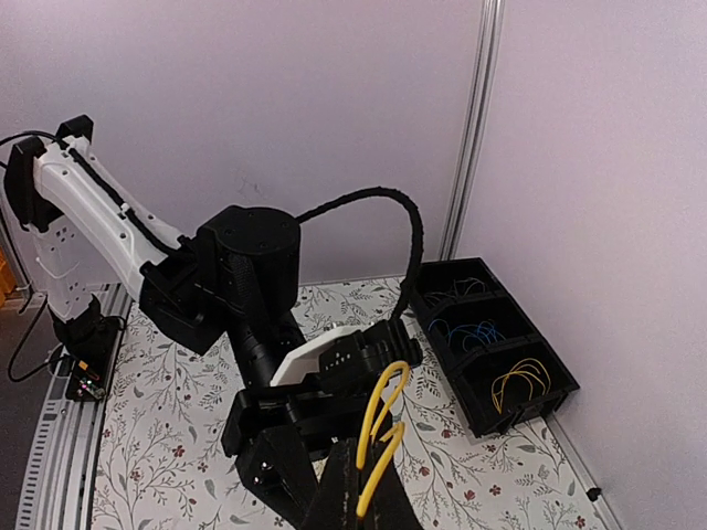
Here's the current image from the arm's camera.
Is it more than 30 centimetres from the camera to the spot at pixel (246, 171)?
Yes.

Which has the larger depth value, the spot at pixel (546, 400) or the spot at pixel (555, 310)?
The spot at pixel (555, 310).

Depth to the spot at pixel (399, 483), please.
7.1 centimetres.

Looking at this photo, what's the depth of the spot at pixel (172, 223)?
70.8 centimetres.

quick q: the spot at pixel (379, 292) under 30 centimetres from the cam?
No.

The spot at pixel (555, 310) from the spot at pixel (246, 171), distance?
60.9 centimetres.

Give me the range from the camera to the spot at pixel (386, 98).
66.2 centimetres.

